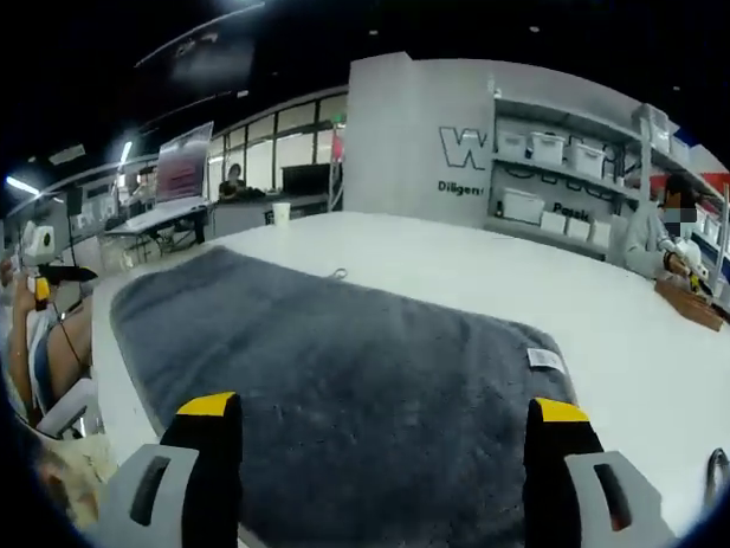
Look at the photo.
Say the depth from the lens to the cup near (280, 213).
Maybe 0.877m.

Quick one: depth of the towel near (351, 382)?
It's about 0.197m away.

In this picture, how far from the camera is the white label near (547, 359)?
Roughly 0.201m.

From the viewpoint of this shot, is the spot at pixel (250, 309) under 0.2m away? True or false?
False

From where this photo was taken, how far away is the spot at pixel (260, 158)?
The spot at pixel (260, 158) sits about 4.222m away.

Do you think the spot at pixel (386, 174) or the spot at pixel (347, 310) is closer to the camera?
The spot at pixel (347, 310) is closer.

